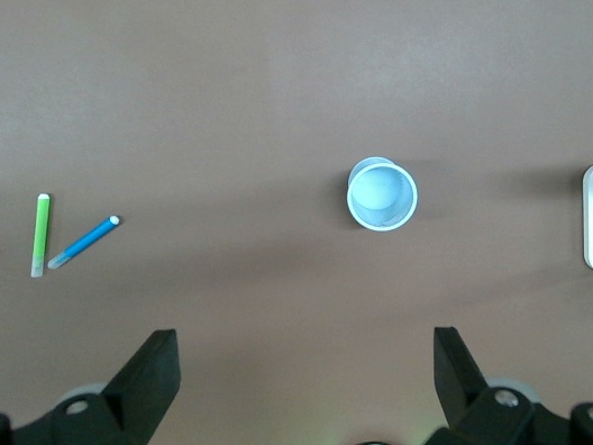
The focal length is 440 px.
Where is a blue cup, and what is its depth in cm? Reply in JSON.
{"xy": [381, 189], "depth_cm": 65.1}
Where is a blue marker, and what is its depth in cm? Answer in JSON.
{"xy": [109, 225], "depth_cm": 66.2}
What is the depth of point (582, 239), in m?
0.667
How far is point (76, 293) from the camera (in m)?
0.687
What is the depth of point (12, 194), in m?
0.666
